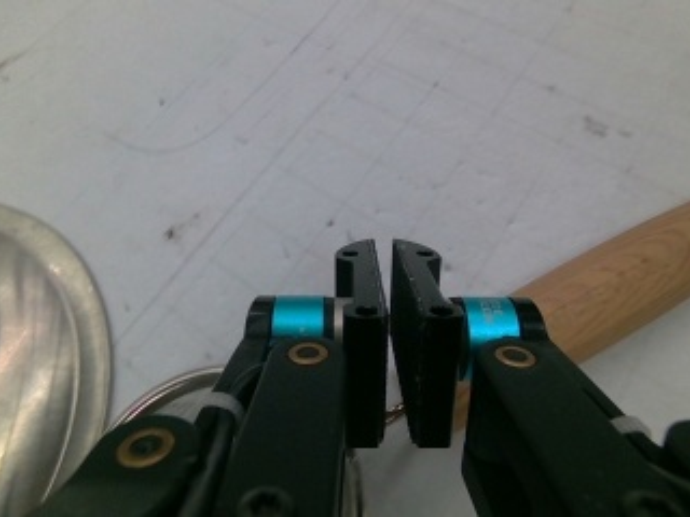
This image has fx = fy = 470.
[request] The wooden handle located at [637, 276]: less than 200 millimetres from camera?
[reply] yes
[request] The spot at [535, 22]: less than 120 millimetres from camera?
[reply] no
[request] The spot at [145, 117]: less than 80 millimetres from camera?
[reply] no
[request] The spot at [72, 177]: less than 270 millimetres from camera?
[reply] yes
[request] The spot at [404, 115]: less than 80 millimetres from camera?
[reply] no
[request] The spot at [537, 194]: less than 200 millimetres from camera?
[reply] yes
